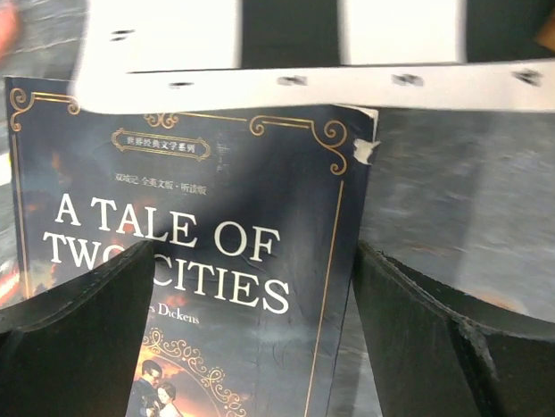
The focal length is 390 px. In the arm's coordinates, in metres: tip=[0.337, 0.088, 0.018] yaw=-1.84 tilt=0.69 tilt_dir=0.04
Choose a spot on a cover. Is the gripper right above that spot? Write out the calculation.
Cover: pixel (193, 229)
Where the gripper would land: (252, 247)
Gap right in the picture ≈ -0.022 m
Gap up in the picture ≈ 0.007 m
Picture right, in the arm's axes = (cos(yaw), sin(yaw)) = (cos(-1.84), sin(-1.84)) = (-0.266, -0.964)
Picture up, in the arm's axes = (-sin(yaw), cos(yaw)) = (0.964, -0.266)
Move = gap right * picture right + gap up * picture up = -0.022 * (-0.266, -0.964) + 0.007 * (0.964, -0.266) = (0.013, 0.019) m
Target = tip + move = (0.337, 0.088) + (0.013, 0.019) = (0.350, 0.107) m
Length of the move = sqrt(0.013^2 + 0.019^2) = 0.023 m
Lined up (within 0.02 m)? 0.023 >= 0.02, so no
